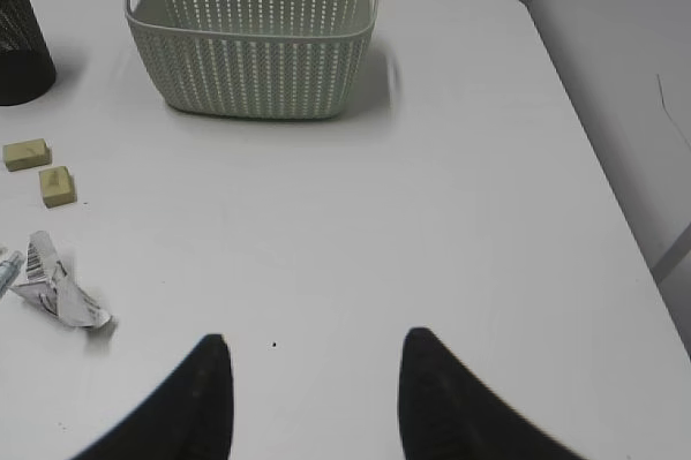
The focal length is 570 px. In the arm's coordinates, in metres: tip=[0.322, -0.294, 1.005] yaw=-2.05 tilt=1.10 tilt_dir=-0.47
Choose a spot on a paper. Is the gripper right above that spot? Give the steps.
Paper: pixel (49, 288)
Going straight down, the gripper lands: below the image
Error right in the image ≈ -0.177 m
Error up in the image ≈ 0.168 m
Image right, in the arm's axes = (cos(yaw), sin(yaw)) = (cos(-2.05), sin(-2.05)) = (-0.461, -0.887)
Image up, in the arm's axes = (-sin(yaw), cos(yaw)) = (0.887, -0.461)
Move = error right × image right + error up × image up = -0.177 × (-0.461, -0.887) + 0.168 × (0.887, -0.461) = (0.231, 0.080) m
Goal = tip + move = (0.322, -0.294) + (0.231, 0.080) = (0.553, -0.214) m
Distance to move = √(0.231² + 0.080²) = 0.244 m
Lined up (within 0.02 m)? 0.244 ≥ 0.02, so no
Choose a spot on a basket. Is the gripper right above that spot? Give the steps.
Basket: pixel (238, 58)
Going straight down, the gripper lands: below the image
Error right in the image ≈ -0.059 m
Error up in the image ≈ 0.349 m
Image right, in the arm's axes = (cos(yaw), sin(yaw)) = (cos(-2.05), sin(-2.05)) = (-0.461, -0.887)
Image up, in the arm's axes = (-sin(yaw), cos(yaw)) = (0.887, -0.461)
Move = error right × image right + error up × image up = -0.059 × (-0.461, -0.887) + 0.349 × (0.887, -0.461) = (0.337, -0.109) m
Goal = tip + move = (0.322, -0.294) + (0.337, -0.109) = (0.659, -0.403) m
Distance to move = √(0.337² + (-0.109)²) = 0.354 m
Lined up (within 0.02 m)? 0.354 ≥ 0.02, so no
